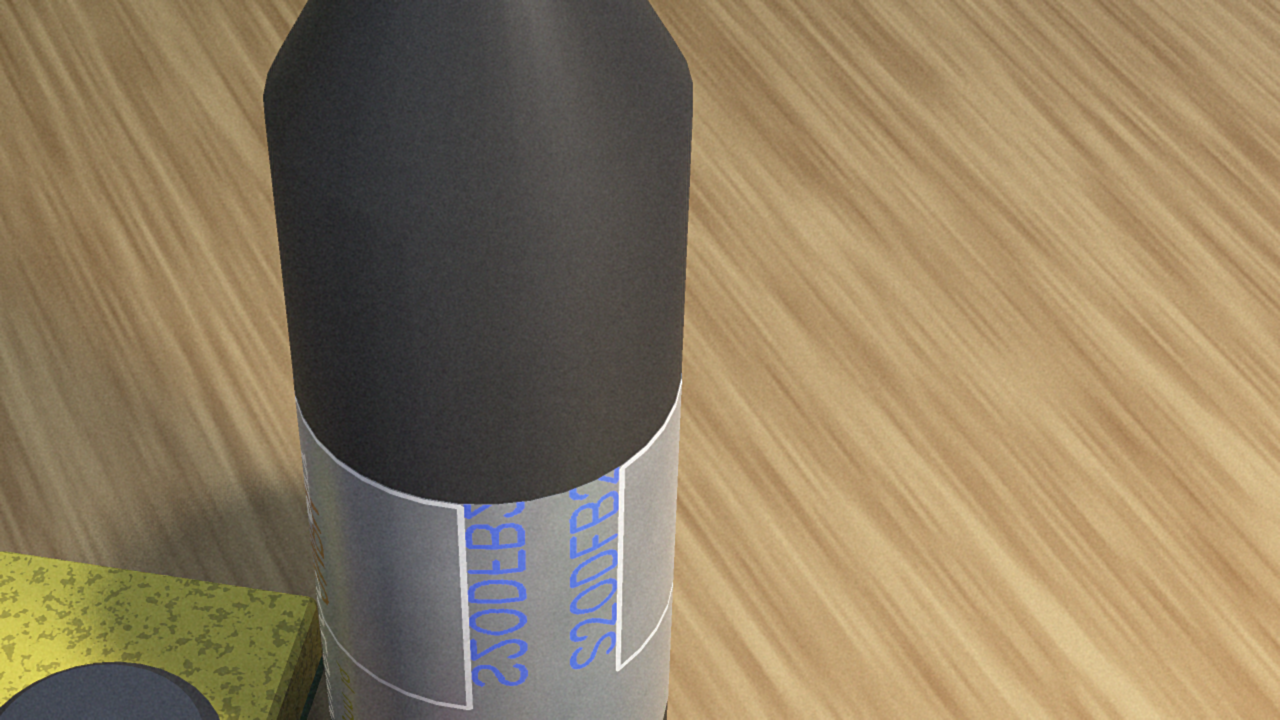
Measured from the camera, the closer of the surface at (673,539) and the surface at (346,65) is the surface at (346,65).
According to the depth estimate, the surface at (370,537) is 54.3 cm from the camera.
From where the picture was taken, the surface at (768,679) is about 68.9 cm away.
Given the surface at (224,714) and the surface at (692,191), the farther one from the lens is the surface at (692,191).
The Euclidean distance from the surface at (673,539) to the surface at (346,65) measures 16.6 cm.
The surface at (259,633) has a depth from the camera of 65.8 cm.
